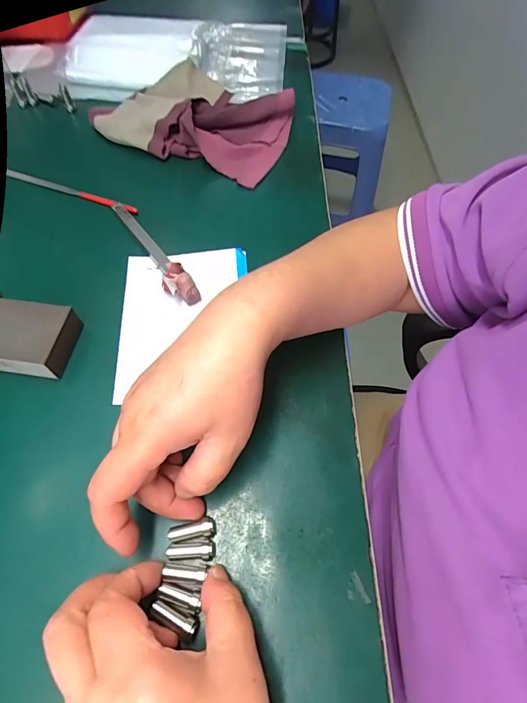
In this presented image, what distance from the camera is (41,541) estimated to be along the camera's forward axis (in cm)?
22.8

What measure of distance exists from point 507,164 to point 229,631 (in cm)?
31.3

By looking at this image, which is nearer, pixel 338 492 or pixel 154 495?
pixel 154 495

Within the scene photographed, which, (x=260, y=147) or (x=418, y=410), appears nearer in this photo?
(x=418, y=410)

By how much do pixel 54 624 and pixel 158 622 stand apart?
55 millimetres

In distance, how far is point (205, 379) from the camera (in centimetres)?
19.2

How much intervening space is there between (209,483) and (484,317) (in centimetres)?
20.9

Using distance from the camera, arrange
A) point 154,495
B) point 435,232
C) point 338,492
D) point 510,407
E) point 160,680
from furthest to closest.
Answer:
point 435,232 → point 338,492 → point 154,495 → point 510,407 → point 160,680

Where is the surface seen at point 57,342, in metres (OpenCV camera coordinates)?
(-0.149, -0.007, 0.276)

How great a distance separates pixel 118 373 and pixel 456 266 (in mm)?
252

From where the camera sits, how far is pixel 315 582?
8.69 inches

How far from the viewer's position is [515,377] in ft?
0.637

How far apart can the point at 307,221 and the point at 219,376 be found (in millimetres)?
257

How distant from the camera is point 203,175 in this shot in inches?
15.98

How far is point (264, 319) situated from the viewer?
0.210 metres

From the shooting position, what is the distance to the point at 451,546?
0.193 metres

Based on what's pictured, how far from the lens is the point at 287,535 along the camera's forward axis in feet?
0.761

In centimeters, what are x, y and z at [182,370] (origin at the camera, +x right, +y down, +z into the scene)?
(-4.2, 1.0, 19.6)

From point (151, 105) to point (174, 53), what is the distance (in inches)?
4.23

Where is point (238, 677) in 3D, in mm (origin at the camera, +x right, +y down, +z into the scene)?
(-11, 140, 164)

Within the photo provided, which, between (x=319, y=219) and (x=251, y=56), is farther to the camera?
(x=251, y=56)

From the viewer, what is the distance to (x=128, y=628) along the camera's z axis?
16.5 centimetres

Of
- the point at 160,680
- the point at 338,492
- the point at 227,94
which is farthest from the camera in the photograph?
the point at 227,94
